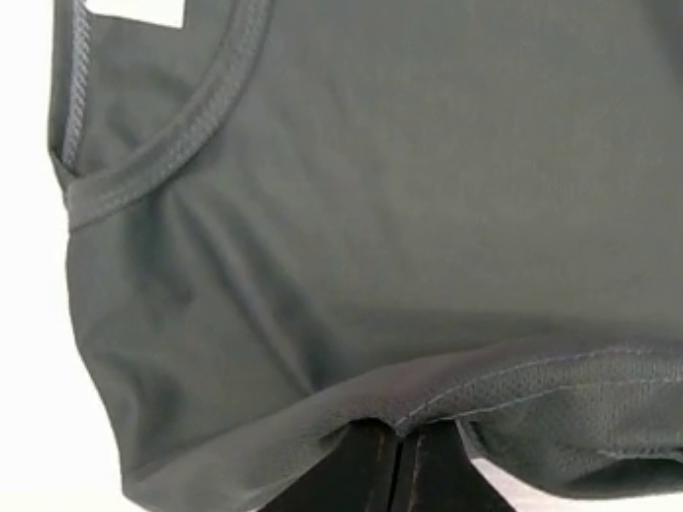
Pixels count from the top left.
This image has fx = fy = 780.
Could you estimate how far the surface at (556, 67) is from the camera? A rough figure will do. Somewhere near 24 centimetres.
Is the camera more than 12 centimetres away from the surface at (56, 251)? Reply YES or NO. YES
What's the camera depth reading for the surface at (152, 115)? A rough figure will do. About 26 centimetres.
the surface at (124, 150) further than 48 centimetres from cam
Reply YES or NO. NO
Distance of the surface at (58, 310) from camera < 60 centimetres? Reply YES or NO. YES
Tell me the distance from the viewpoint to the surface at (95, 406). A rough figure will do. Depth: 27 centimetres.
